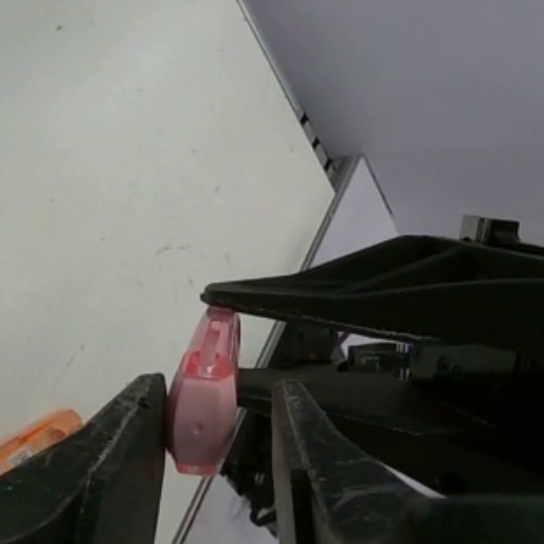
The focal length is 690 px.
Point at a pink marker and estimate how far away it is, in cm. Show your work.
Location: (204, 390)
Edge pixels: (171, 388), (236, 393)
Apparent size = √((236 − 171)² + (393 − 388)²) = 65 px
Real size ≈ 1.3 cm
Depth = focal length × real size ÷ apparent size = 690 × 1.3 ÷ 65 = 13.8 cm
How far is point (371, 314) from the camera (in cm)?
18.4
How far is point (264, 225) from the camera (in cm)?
61.0
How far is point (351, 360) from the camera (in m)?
0.549
